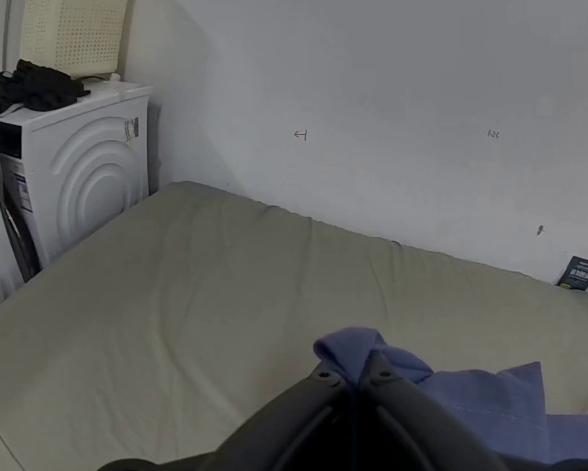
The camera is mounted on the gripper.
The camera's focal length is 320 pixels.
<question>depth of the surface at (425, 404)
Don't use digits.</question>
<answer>seventy-two millimetres</answer>
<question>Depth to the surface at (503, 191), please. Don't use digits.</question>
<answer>nine hundred fifty-eight millimetres</answer>
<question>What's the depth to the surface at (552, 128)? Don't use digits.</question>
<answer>seven hundred ninety-eight millimetres</answer>
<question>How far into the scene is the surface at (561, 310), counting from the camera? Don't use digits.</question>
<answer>eight hundred twenty-eight millimetres</answer>
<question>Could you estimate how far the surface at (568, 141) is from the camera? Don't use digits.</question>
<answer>seven hundred ninety-four millimetres</answer>
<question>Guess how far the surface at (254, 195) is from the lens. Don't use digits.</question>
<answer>one thousand two hundred sixty-nine millimetres</answer>
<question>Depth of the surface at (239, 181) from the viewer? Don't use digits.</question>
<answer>one thousand two hundred sixty millimetres</answer>
